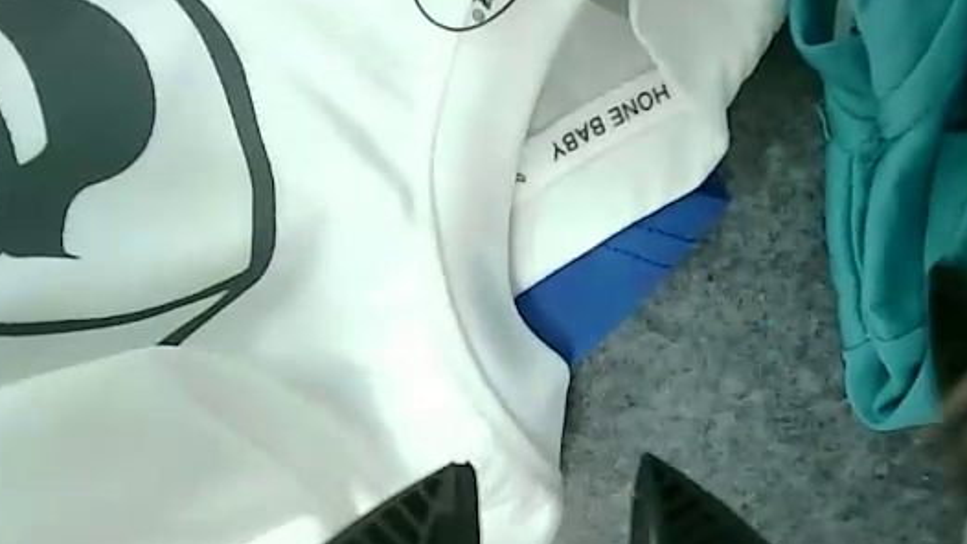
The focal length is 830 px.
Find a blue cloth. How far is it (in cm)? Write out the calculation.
Position in the image: (587, 298)
Endpoints: (539, 334), (715, 224)
Size in pixels = √((715 - 539)² + (334 - 224)²) = 208 px
Physical size ≈ 4.5 cm
Distance from the camera = focal length · physical size / size in pixels = 830 · 4.5 / 208 = 18.0 cm
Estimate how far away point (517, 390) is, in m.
0.170
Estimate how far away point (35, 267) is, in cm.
14.9
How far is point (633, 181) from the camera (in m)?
0.170
